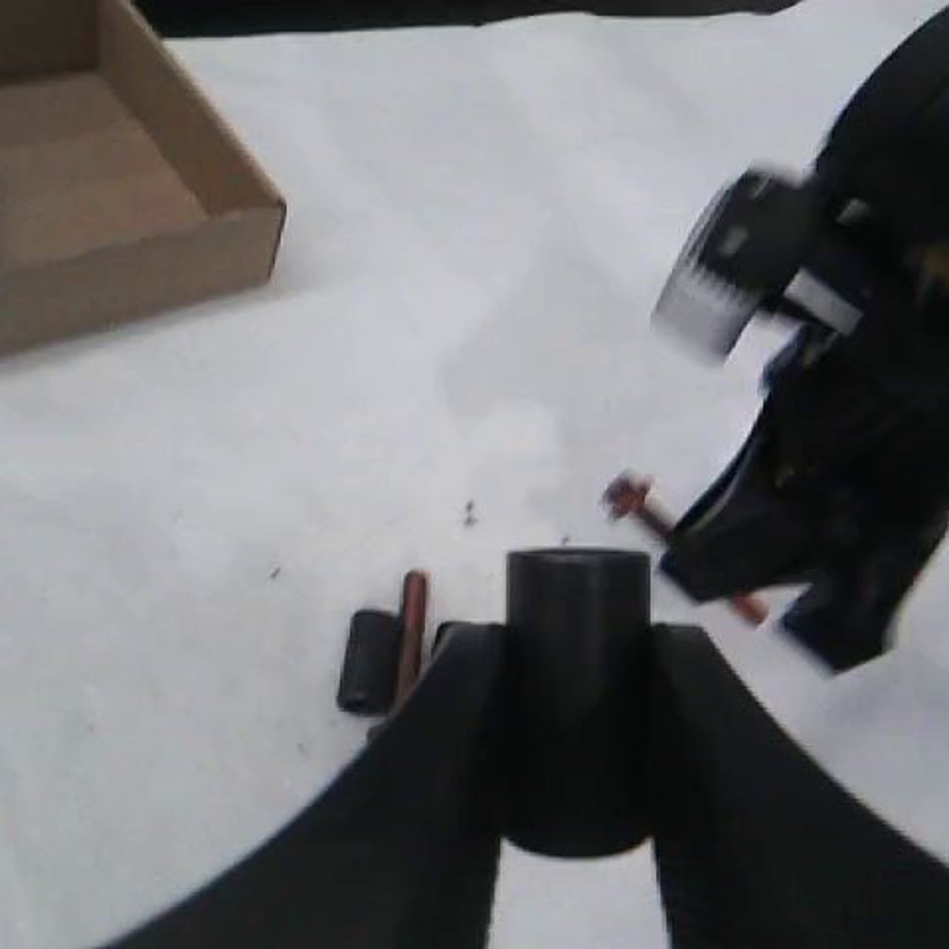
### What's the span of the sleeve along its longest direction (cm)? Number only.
3.2

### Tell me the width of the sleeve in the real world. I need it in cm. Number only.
1.5

